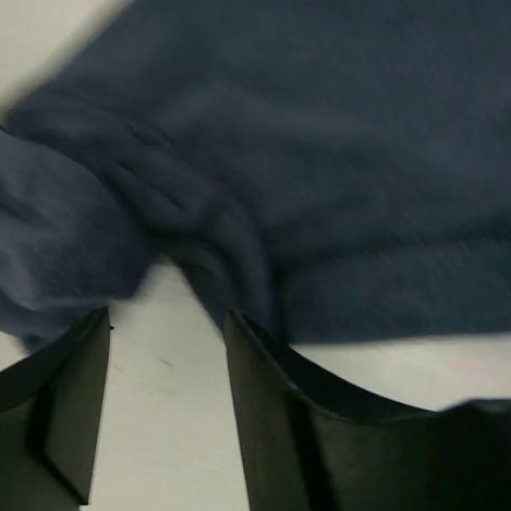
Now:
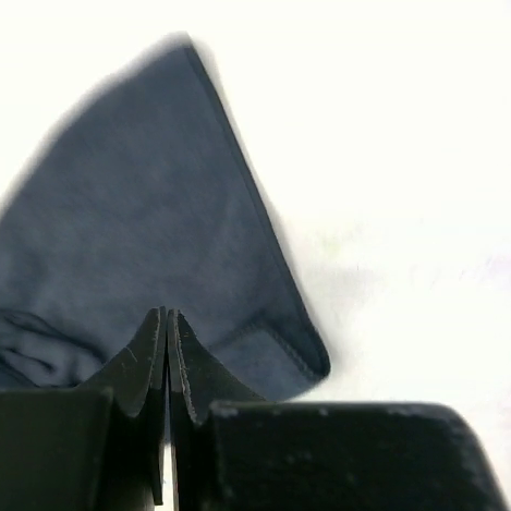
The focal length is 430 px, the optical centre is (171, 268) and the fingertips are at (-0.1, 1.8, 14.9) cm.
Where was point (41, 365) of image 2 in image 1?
[165, 196]
